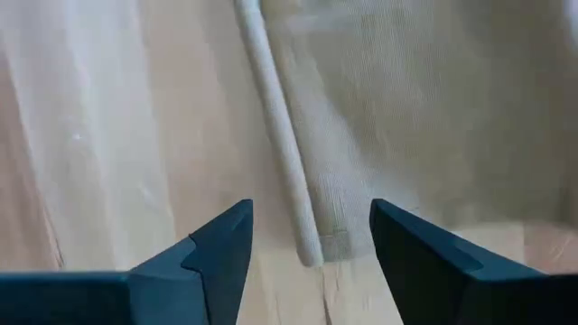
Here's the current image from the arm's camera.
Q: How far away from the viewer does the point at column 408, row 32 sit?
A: Somewhere near 5.2 inches.
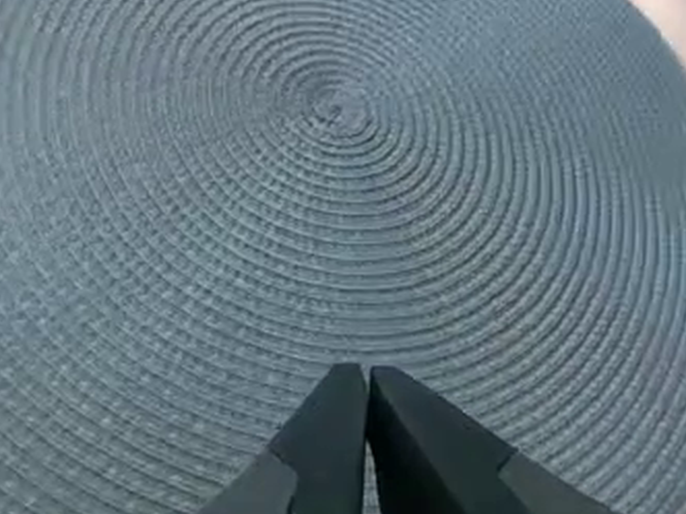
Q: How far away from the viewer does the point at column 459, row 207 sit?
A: Somewhere near 10.3 inches.
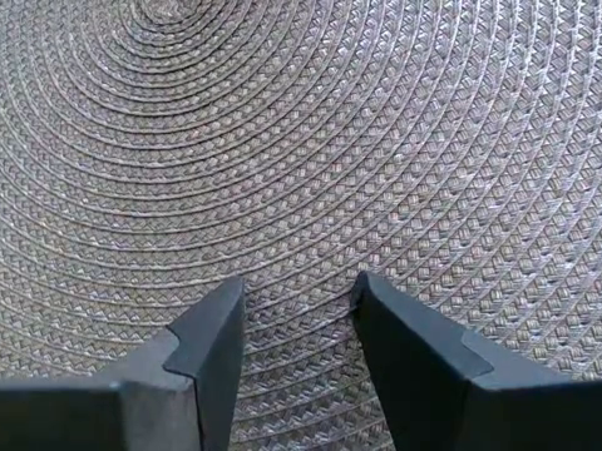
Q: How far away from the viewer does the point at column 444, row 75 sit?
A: Somewhere near 4.4 inches.
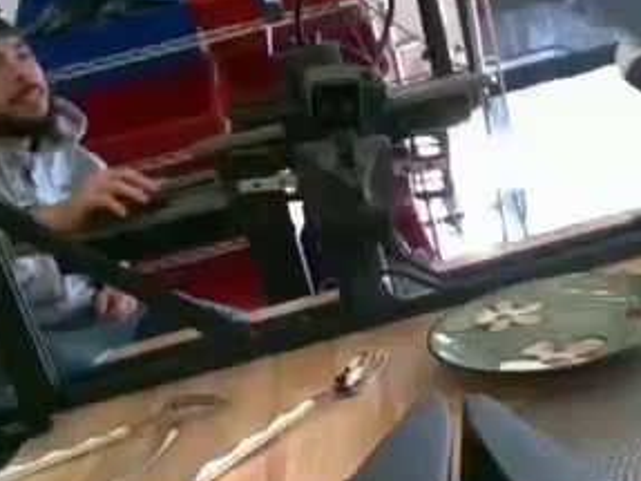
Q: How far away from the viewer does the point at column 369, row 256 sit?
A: Somewhere near 29.8 inches.
